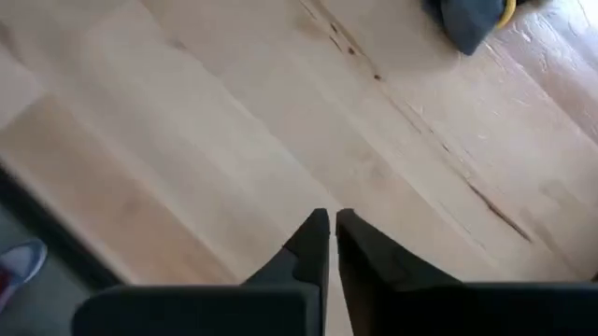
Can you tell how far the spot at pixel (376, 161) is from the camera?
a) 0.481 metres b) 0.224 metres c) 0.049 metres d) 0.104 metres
b
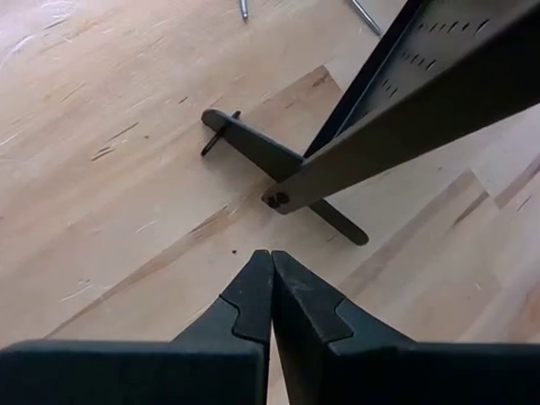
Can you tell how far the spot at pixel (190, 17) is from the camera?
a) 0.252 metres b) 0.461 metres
a
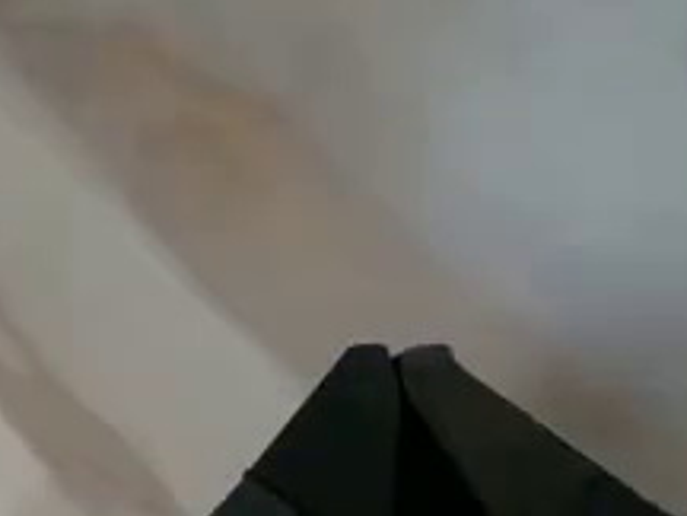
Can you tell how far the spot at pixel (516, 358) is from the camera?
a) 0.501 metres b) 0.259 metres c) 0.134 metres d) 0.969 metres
c
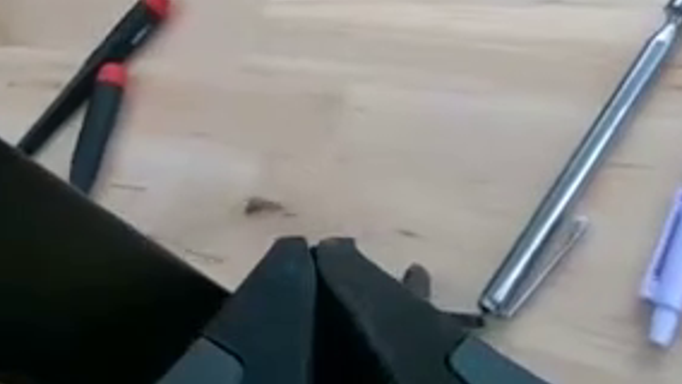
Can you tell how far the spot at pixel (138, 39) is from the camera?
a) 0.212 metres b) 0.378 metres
b
